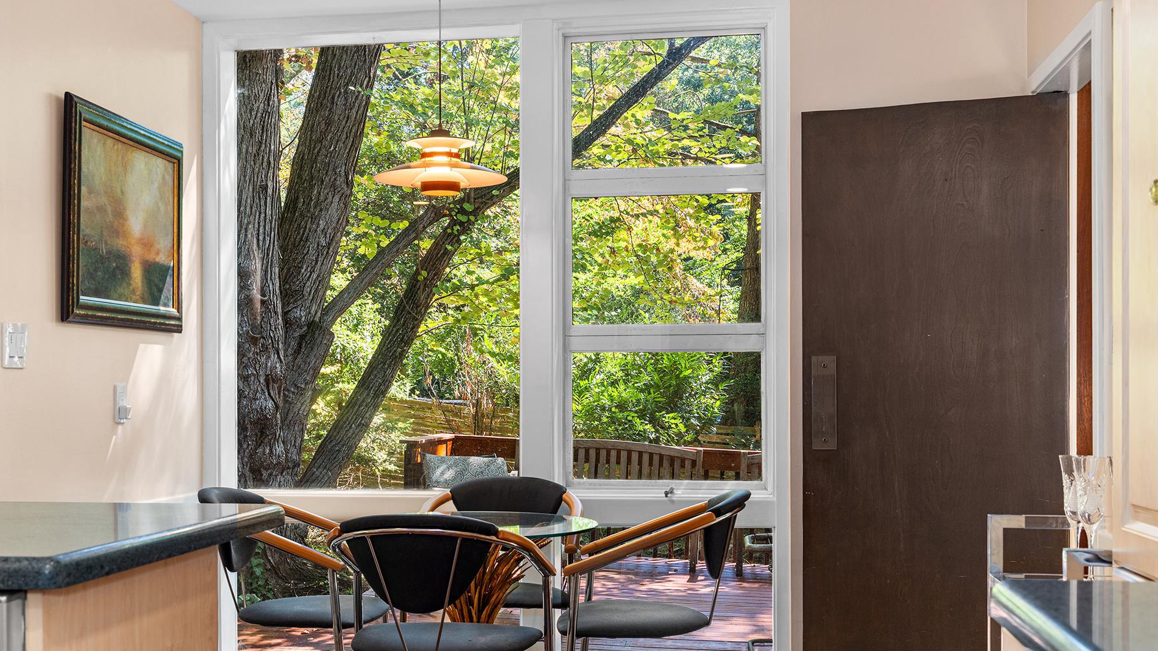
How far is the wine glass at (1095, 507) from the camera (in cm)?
231.5
